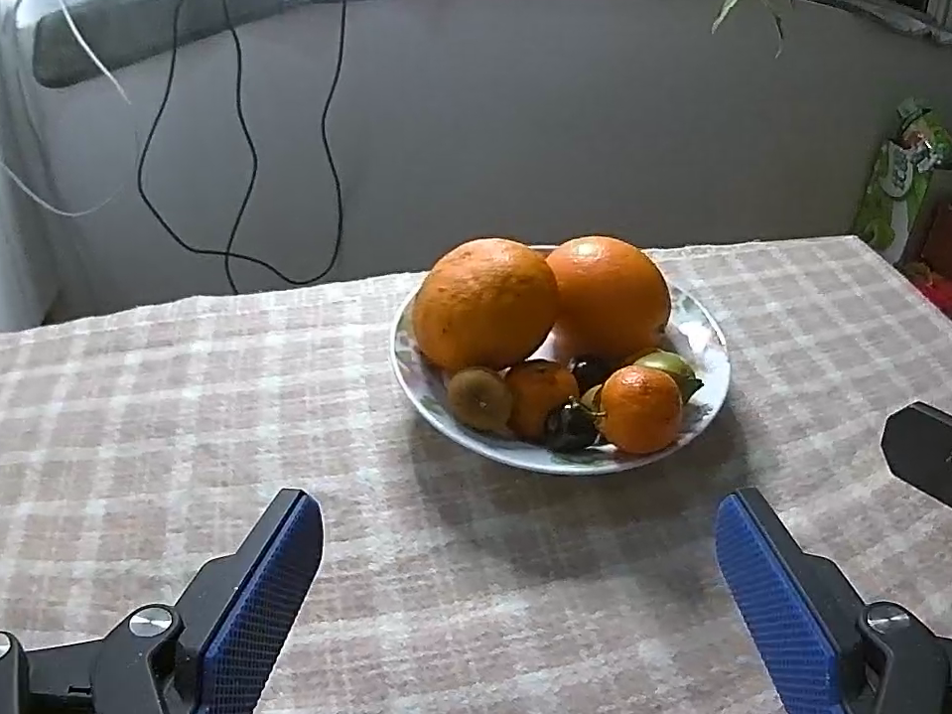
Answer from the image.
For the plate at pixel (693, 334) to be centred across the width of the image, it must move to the left.
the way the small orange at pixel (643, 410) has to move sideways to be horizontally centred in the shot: left.
